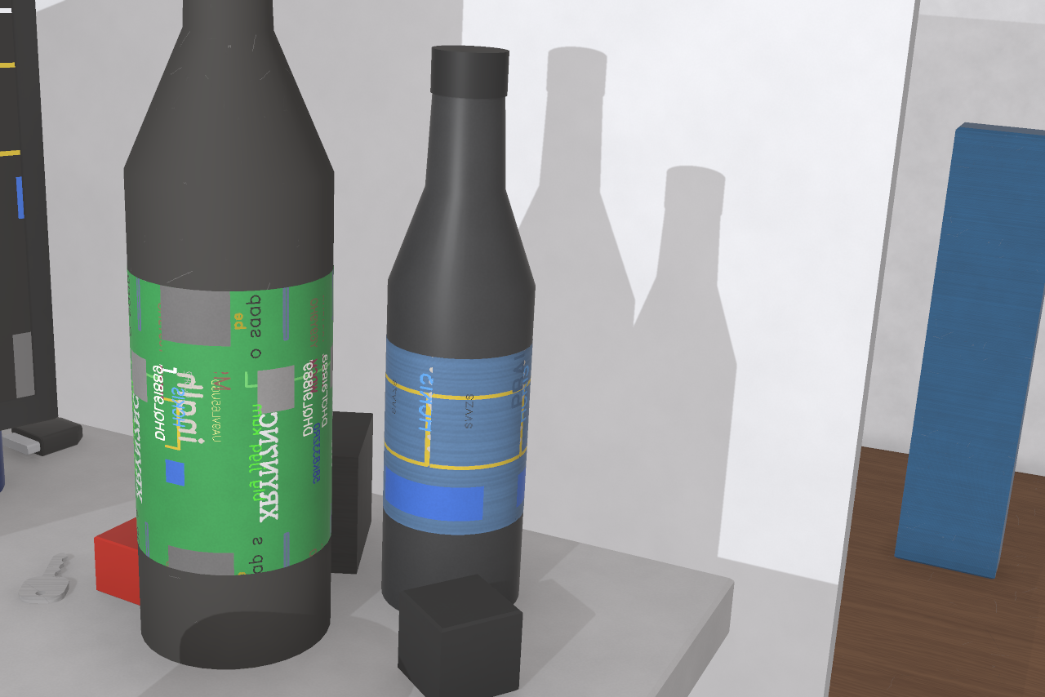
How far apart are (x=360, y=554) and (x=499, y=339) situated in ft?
0.463

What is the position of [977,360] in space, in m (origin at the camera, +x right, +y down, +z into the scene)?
(0.706, 0.018, 2.110)

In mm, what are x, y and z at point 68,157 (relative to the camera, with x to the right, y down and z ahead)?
(-342, -144, 1024)

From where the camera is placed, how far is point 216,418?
490 mm

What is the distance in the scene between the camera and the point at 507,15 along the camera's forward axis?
33.42 inches

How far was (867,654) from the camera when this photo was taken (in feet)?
6.368

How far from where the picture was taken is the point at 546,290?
2.906ft

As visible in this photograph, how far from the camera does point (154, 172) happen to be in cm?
47.1

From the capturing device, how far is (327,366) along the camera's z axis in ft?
1.695

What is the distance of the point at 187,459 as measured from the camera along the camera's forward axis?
1.628 ft

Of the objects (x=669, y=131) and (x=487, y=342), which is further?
(x=669, y=131)

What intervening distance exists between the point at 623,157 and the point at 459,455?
350 mm

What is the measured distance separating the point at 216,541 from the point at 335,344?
0.468m

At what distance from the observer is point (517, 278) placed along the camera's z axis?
0.534 meters

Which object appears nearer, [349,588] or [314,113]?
[349,588]

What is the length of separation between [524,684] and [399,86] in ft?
1.591

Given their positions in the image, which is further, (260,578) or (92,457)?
(92,457)
